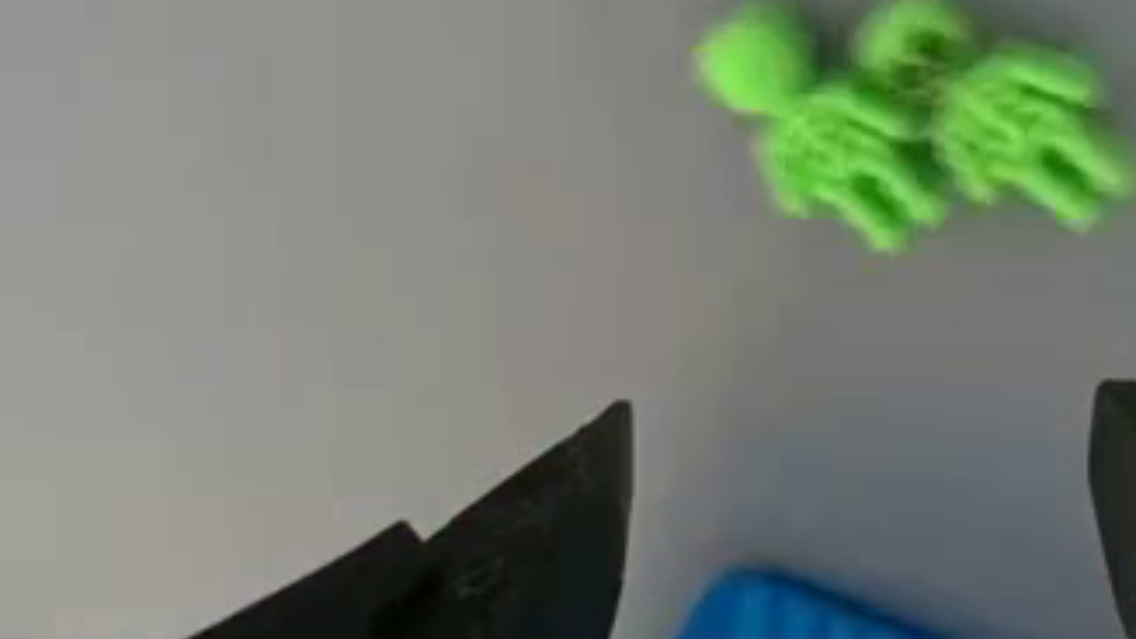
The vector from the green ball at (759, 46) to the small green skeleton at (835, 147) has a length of 0.015 m.
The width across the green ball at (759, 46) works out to 0.014 m.
